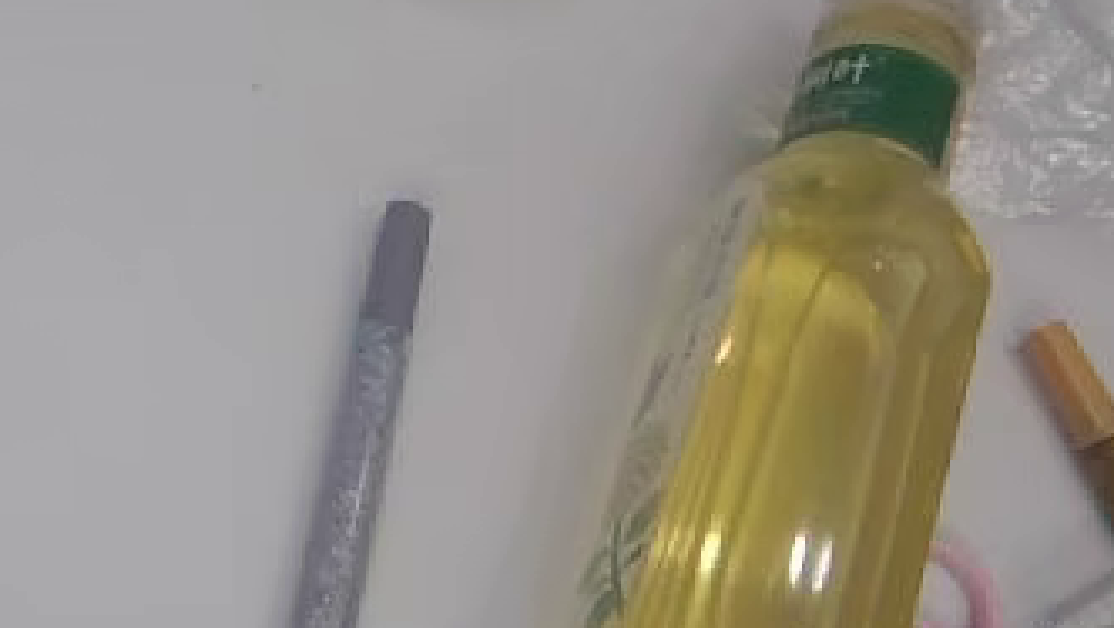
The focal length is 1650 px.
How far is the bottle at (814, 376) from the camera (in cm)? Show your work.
True size ≈ 6.3 cm
Edge pixels: (665, 335), (956, 416)
Apparent size = √((956 − 665)² + (416 − 335)²) = 302 px
Distance from the camera = focal length × true size ÷ apparent size = 1650 × 6.3 ÷ 302 = 34.4 cm
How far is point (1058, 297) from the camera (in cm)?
43.3
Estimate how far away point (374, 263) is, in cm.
38.4
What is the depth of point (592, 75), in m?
0.42
